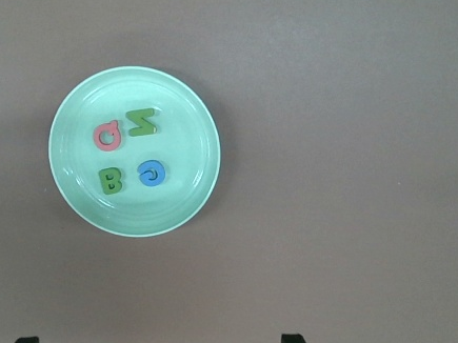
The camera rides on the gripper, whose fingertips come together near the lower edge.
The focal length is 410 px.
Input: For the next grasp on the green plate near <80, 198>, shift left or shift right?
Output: The answer is left.
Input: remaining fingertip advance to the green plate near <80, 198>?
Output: About 335 mm, forward only.
